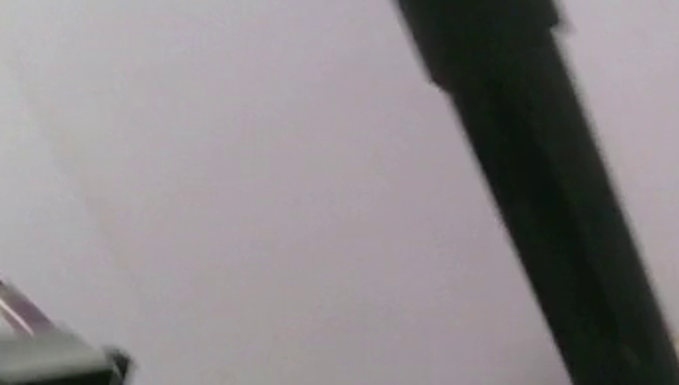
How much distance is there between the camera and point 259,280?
0.781 m

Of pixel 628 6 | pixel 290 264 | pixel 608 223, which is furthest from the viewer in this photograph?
pixel 290 264

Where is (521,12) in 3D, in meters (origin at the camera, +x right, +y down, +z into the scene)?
(0.025, -0.024, 0.116)

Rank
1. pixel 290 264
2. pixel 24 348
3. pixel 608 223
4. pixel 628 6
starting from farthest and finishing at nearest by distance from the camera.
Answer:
pixel 290 264, pixel 628 6, pixel 24 348, pixel 608 223

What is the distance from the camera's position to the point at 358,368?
811 mm

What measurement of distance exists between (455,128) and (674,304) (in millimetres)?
299

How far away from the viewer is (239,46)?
777 mm

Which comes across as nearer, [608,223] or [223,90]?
[608,223]

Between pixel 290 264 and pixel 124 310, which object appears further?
pixel 290 264

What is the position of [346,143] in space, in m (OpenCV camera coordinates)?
(0.009, -0.043, 0.809)

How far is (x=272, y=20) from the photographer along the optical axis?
78.7 centimetres

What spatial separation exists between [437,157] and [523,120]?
0.727m

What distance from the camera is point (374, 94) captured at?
81.8 centimetres

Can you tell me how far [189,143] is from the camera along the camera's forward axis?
30.02 inches

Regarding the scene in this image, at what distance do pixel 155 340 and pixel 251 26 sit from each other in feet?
0.931

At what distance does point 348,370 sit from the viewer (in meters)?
0.808

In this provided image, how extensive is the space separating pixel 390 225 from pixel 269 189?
4.81 inches

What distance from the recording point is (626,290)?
0.398ft

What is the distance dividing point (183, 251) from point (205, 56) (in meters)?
0.167

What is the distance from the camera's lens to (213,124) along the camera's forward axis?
0.770 meters

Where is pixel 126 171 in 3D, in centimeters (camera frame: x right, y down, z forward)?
(-17.4, -1.4, 74.5)

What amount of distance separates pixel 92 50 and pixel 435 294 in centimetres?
37.5
